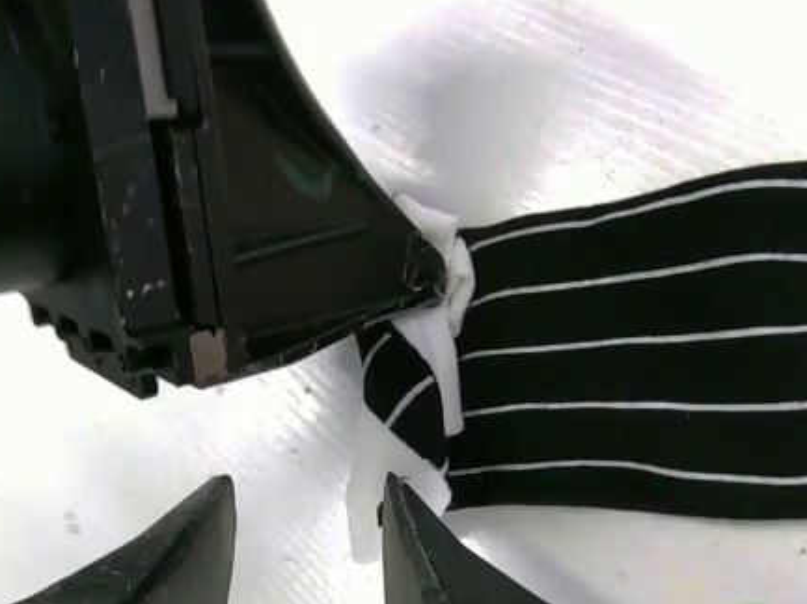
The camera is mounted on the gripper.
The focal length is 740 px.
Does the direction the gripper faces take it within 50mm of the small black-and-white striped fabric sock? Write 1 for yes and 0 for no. 0
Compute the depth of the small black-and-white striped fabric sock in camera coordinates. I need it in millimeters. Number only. 188
